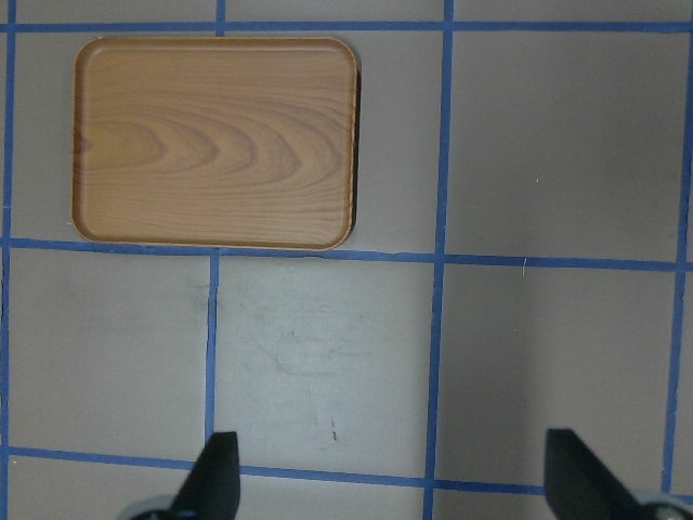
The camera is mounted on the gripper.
Prompt: What would it take, sideways and vertically, for the arm to point at the tray near column 214, row 141, in m?
Response: 0.157 to the left, then 0.146 up

Prompt: After a 0.2 m push forward along its pointing axis, is the end effector still shy of the tray near column 214, row 141? Yes or no?
Response: yes

